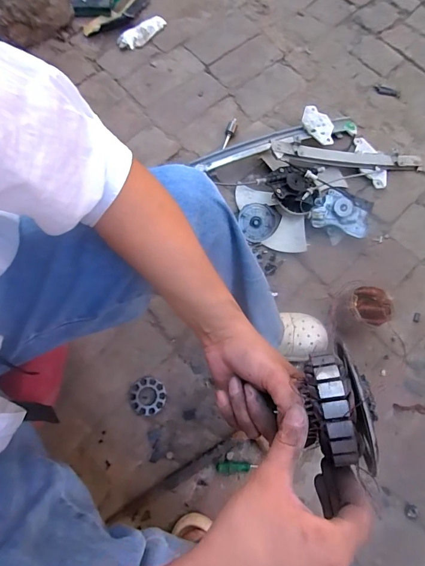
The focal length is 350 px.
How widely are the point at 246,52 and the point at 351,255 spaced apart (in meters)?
0.720

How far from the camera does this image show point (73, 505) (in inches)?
15.47

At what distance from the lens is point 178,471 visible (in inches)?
27.60

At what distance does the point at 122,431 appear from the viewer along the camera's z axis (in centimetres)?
74.4

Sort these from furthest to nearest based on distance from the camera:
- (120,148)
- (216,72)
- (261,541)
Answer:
1. (216,72)
2. (120,148)
3. (261,541)

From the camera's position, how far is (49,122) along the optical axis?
251mm

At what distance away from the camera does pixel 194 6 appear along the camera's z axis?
1.148m

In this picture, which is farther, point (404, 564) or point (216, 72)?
point (216, 72)

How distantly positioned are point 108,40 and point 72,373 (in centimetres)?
97.2

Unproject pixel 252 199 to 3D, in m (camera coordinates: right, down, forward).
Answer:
(0.104, -0.218, 0.918)

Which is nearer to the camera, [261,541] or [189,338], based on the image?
[261,541]

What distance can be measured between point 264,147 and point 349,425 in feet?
2.667

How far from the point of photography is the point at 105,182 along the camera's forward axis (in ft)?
1.053

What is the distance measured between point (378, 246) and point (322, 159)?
267 mm

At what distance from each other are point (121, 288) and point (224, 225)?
150mm

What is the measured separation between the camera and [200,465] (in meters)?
0.706

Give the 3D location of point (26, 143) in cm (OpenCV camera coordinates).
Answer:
(-12.2, -9.2, 23.2)

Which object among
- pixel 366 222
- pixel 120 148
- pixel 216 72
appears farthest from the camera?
pixel 216 72

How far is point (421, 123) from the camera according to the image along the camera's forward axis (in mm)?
1053

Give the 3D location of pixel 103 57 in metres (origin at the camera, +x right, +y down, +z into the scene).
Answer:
(-0.324, -0.673, 1.049)

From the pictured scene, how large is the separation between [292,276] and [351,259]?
161 millimetres

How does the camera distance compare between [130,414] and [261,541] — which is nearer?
[261,541]

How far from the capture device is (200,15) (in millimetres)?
1139
